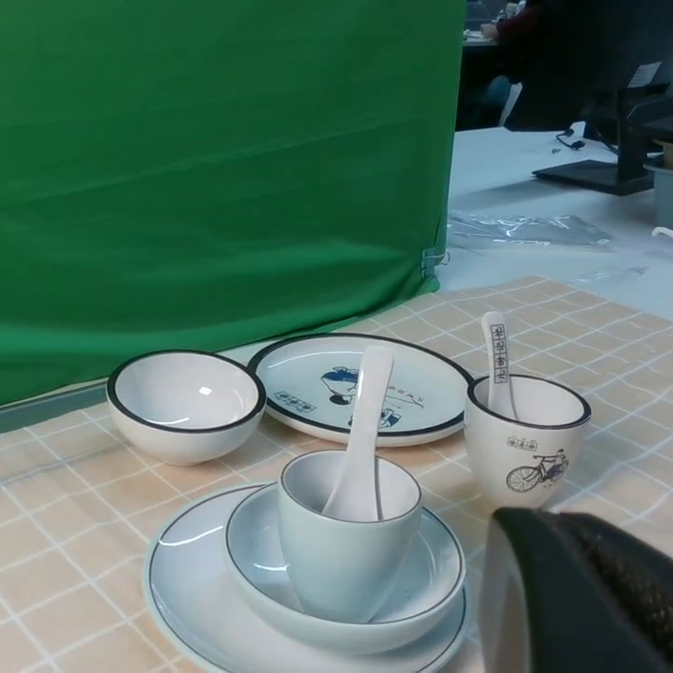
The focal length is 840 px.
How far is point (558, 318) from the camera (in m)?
0.90
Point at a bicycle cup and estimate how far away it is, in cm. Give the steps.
Pixel: (523, 450)
Edges: (465, 441), (582, 441)
Apparent size = 582 - 465 = 117 px
Real size ≈ 7.2 cm
Distance from the camera = focal length × real size / apparent size = 840 × 7.2 / 117 = 51.7 cm
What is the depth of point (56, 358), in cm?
69.0
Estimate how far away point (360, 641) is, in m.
0.41
